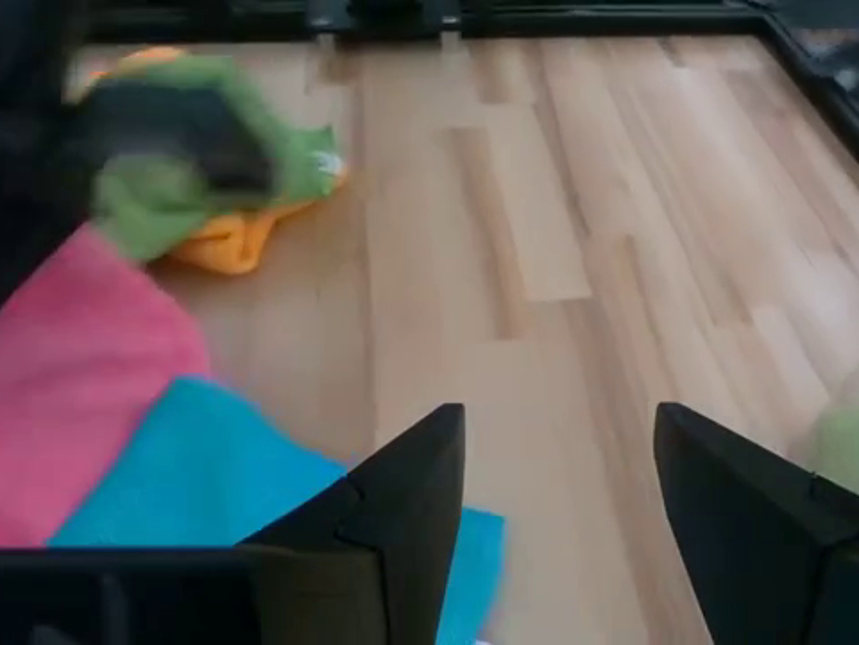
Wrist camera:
Prompt: Does the sky blue towel at <210, 473> appear somewhere other than right of the photo's centre?
Response: Yes.

Prompt: After turning this image 90 degrees to the left, is the pink towel at <86, 343> in the top or bottom half?
Response: Bottom.

